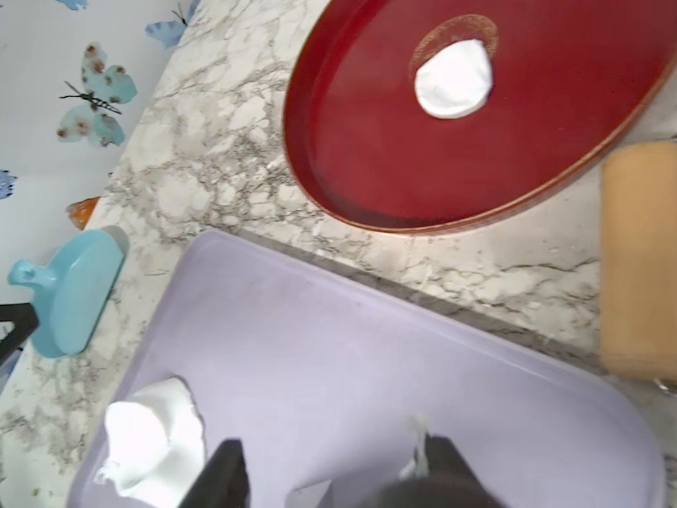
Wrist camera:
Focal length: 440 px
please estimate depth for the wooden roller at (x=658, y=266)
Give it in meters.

Looks like 0.184 m.

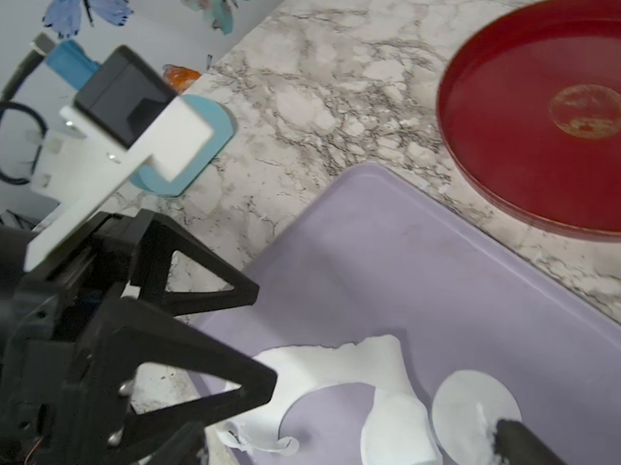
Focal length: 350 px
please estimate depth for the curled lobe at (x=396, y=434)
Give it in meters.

Looks like 0.253 m.

